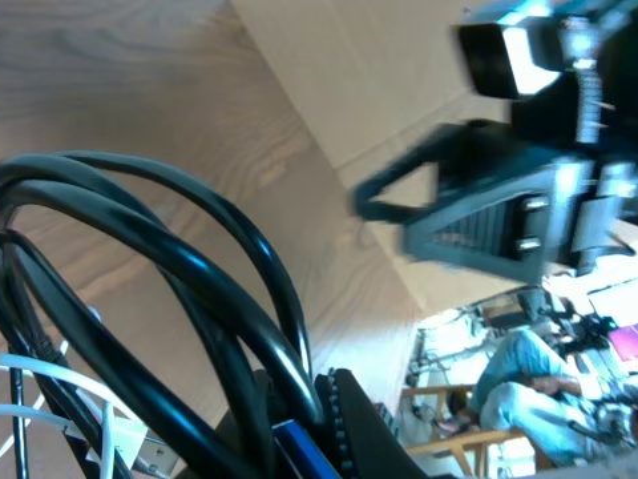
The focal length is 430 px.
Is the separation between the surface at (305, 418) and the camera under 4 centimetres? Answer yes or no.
No.
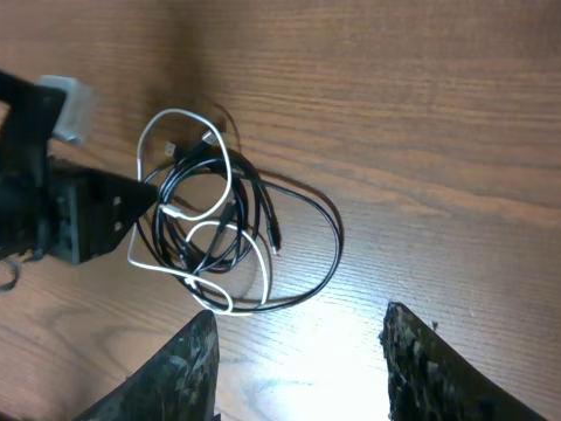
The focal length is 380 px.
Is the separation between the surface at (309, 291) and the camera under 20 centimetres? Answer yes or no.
No.
